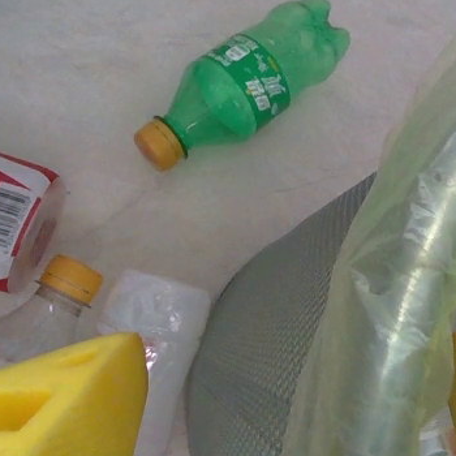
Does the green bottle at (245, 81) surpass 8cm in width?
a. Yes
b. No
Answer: b
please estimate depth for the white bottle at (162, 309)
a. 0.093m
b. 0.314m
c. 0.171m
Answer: b
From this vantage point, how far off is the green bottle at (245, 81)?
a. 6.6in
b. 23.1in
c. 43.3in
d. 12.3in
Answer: d
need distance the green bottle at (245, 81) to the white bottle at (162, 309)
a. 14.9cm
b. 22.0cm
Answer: a
